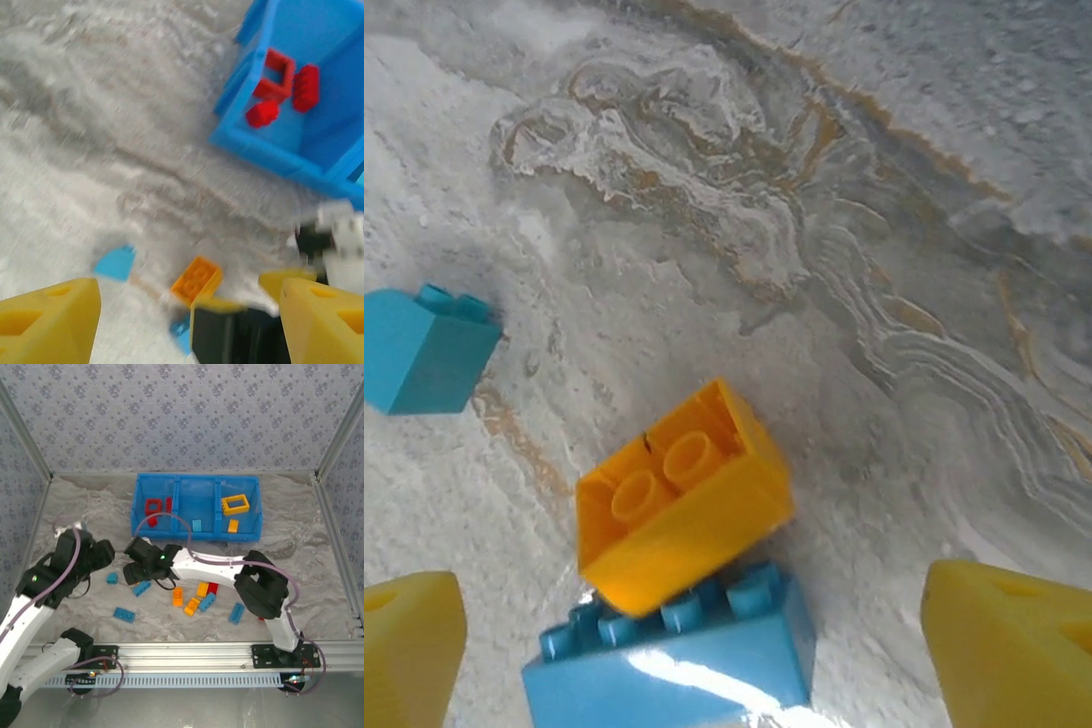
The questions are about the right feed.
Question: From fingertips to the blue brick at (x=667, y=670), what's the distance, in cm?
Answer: The distance separating the blue brick at (x=667, y=670) from the fingertips is 4.6 centimeters.

